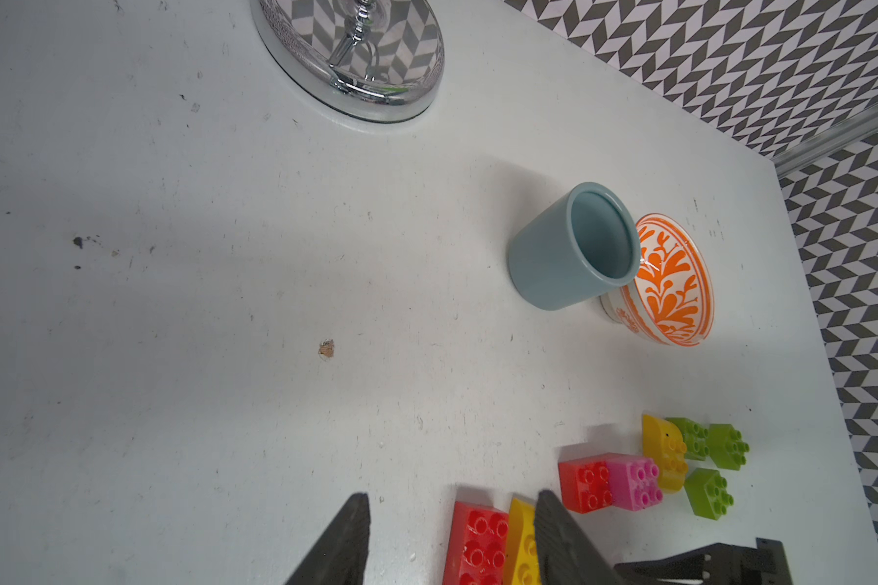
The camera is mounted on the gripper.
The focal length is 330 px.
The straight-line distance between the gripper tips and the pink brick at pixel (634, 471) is 8.8 inches.
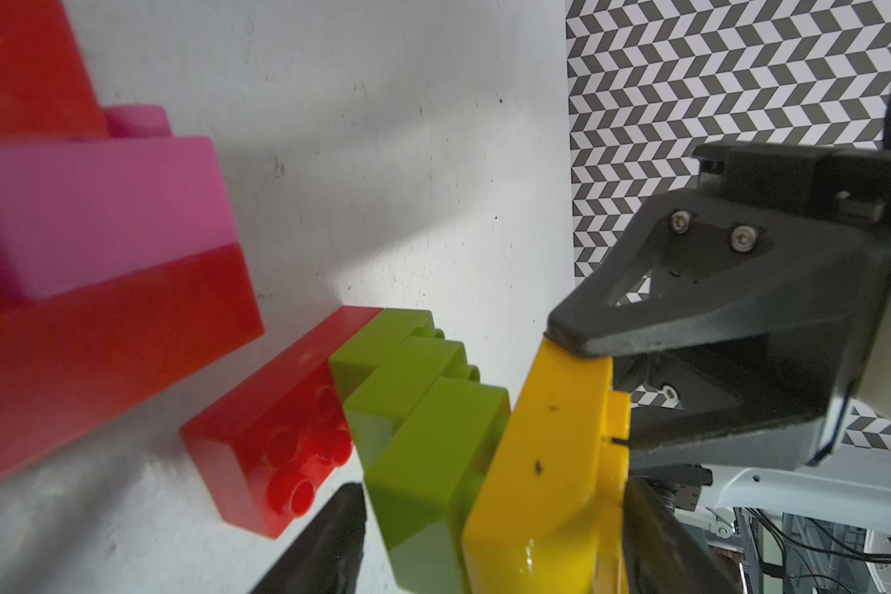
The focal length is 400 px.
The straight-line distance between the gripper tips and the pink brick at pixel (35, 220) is 3.6 inches.
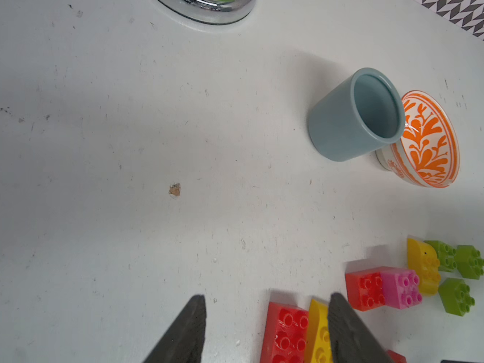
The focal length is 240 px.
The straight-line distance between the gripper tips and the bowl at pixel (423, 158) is 13.4 inches.
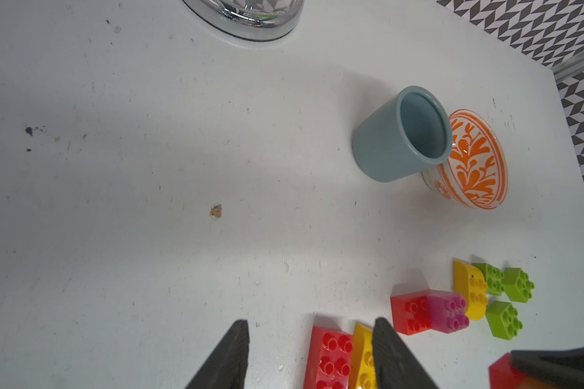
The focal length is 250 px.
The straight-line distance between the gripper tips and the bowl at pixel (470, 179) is 13.3 inches.
